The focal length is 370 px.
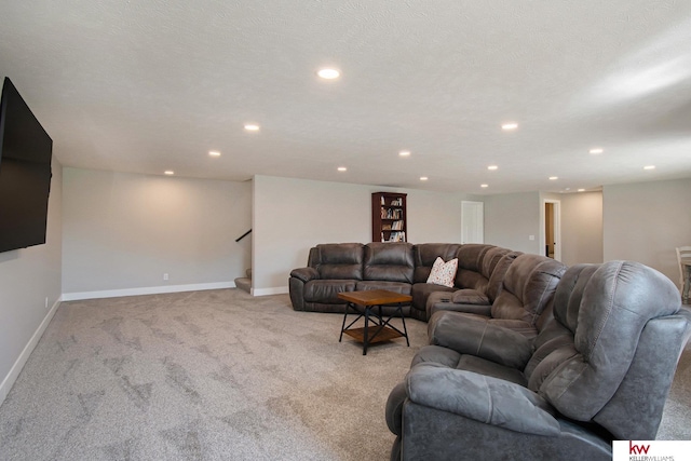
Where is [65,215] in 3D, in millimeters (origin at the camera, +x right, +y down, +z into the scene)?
(-4589, -248, 6031)

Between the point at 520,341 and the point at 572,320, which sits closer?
the point at 572,320

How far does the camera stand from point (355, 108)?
10.1ft

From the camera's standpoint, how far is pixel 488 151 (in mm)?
4758

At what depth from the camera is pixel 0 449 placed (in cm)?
201

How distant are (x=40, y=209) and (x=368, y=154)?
355cm

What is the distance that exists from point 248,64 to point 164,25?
530mm

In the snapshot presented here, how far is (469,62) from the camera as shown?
7.34 feet

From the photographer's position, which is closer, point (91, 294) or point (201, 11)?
point (201, 11)

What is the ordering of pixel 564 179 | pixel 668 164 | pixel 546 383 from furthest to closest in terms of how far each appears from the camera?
pixel 564 179
pixel 668 164
pixel 546 383

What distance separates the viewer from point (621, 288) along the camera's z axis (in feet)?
4.19

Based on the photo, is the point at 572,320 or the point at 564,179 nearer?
the point at 572,320

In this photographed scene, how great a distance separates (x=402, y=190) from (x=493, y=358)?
6.77 m

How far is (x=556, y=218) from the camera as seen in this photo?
10.0 metres

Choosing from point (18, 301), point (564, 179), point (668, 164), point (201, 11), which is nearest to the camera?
point (201, 11)

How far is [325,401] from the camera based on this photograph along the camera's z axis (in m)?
2.55

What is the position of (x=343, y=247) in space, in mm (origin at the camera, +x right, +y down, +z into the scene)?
(-27, 285, 6078)

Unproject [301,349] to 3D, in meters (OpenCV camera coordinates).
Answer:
(-0.44, 1.18, 3.67)

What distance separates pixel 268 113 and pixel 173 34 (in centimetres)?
133

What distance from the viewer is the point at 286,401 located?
2.55 m

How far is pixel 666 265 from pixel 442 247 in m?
5.09

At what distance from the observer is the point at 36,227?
3.16 meters

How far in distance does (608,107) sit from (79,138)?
520cm
